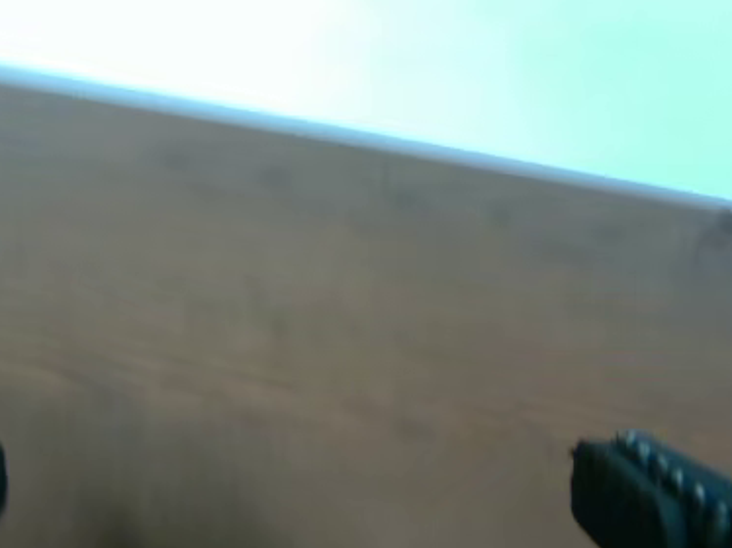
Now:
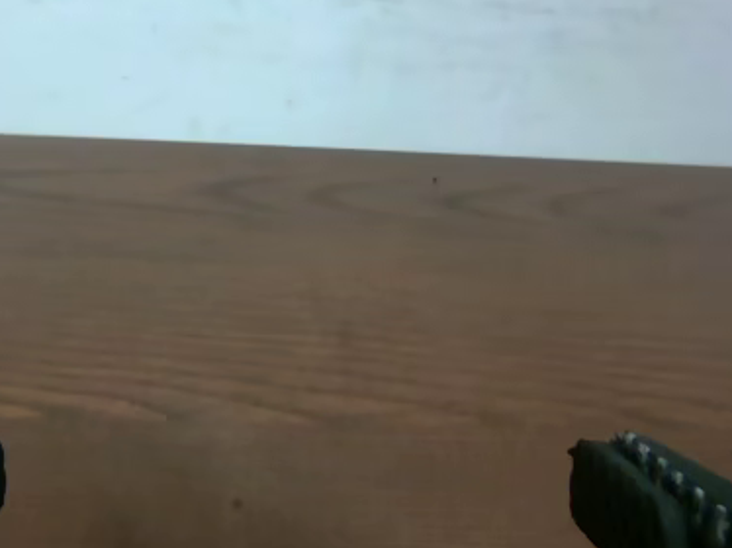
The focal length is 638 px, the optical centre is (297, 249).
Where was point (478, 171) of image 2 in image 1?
[430, 168]
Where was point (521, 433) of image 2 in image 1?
[434, 439]
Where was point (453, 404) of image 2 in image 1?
[376, 404]
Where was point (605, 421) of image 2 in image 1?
[510, 434]
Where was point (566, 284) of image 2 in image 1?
[495, 295]
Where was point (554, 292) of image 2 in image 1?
[483, 302]
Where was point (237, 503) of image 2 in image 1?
[164, 485]
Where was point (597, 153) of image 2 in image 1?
[543, 164]
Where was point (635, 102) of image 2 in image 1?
[585, 121]
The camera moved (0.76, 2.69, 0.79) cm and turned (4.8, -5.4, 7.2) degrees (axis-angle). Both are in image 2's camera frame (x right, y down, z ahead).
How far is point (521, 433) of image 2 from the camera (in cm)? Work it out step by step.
Same point in image 1: (434, 439)
Lens distortion: small
Without the rotation = (434, 439) rotated by (-4.8, 5.4, -7.2) degrees = (531, 481)
Disparity in y = 481 − 433 = 48 px
Pixels from centre = 481 − 249 = 232 px
Depth = (focal length × move down − pixels from centre × move ahead) ÷ disparity = (638 × 2.69 − 232 × 0.79) ÷ 48 = (1716.22 − 183.28) ÷ 48 = 1532.94 ÷ 48 = 31.9 cm
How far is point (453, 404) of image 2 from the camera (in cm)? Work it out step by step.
Same point in image 1: (376, 404)
Lens distortion: small
Without the rotation = (376, 404) rotated by (-4.8, 5.4, -7.2) degrees = (464, 450)
Disparity in y = 450 − 404 = 46 px
Pixels from centre = 450 − 249 = 201 px
Depth = (focal length × move down − pixels from centre × move ahead) ÷ disparity = (638 × 2.69 − 201 × 0.79) ÷ 46 = (1716.22 − 158.79) ÷ 46 = 1557.43 ÷ 46 = 33.9 cm
